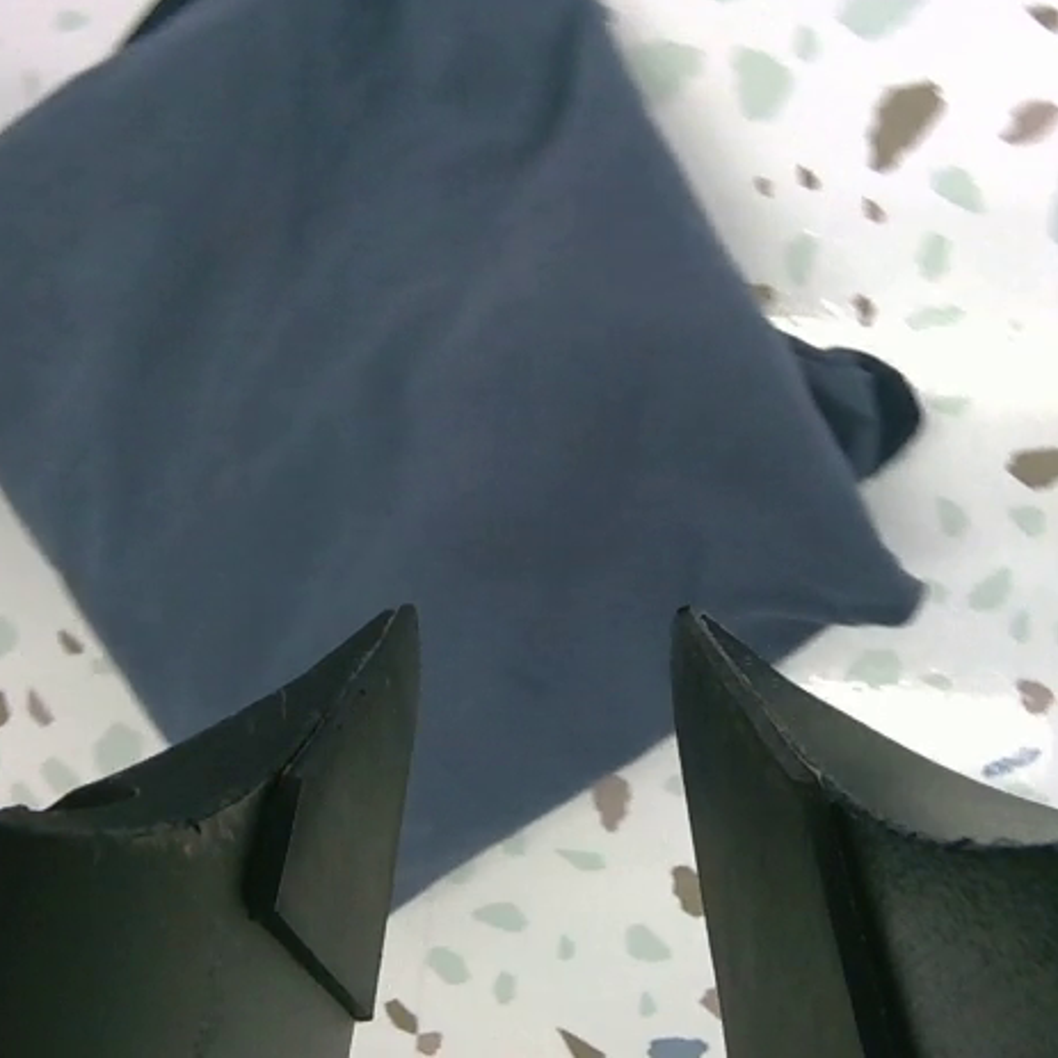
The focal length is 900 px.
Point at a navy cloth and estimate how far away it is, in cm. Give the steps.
Pixel: (341, 309)
Edges: (171, 14), (657, 742)
Apparent size = sqrt((657 - 171)^2 + (742 - 14)^2) = 875 px
True size ≈ 23.5 cm
Depth = focal length * true size / apparent size = 900 * 23.5 / 875 = 24.2 cm
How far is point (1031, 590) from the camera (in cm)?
24.9
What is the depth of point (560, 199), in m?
0.247
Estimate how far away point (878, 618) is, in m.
0.225
